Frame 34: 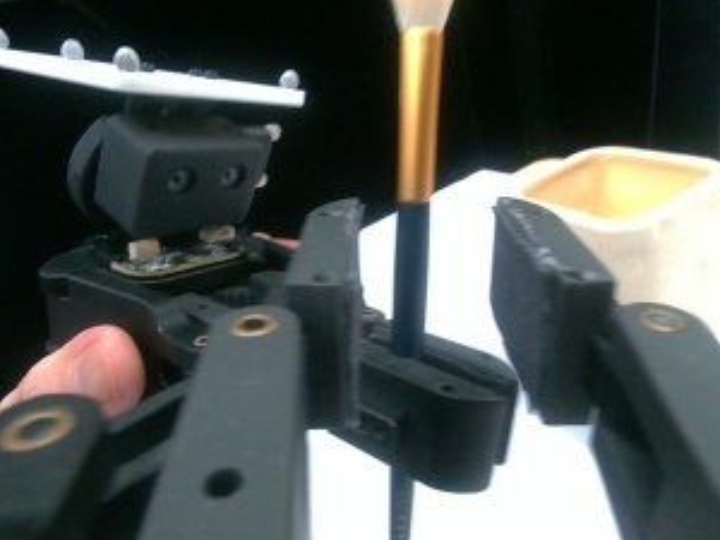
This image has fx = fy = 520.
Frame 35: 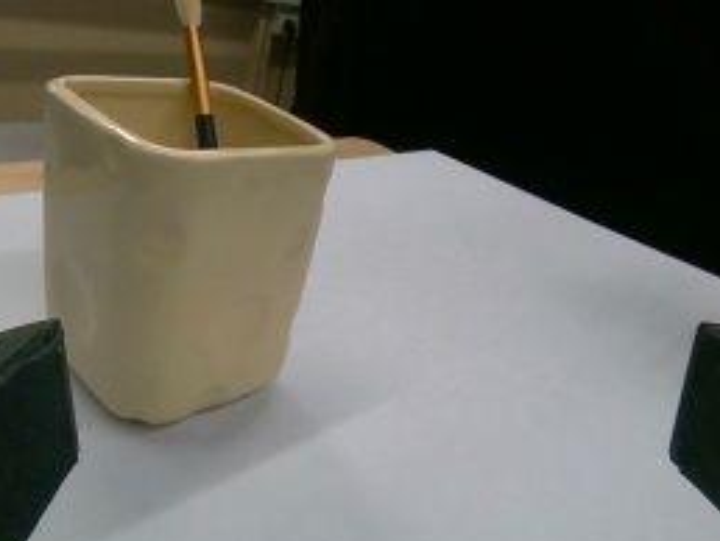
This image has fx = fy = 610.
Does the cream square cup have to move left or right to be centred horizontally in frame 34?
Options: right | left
left
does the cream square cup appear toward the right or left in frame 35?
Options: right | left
left
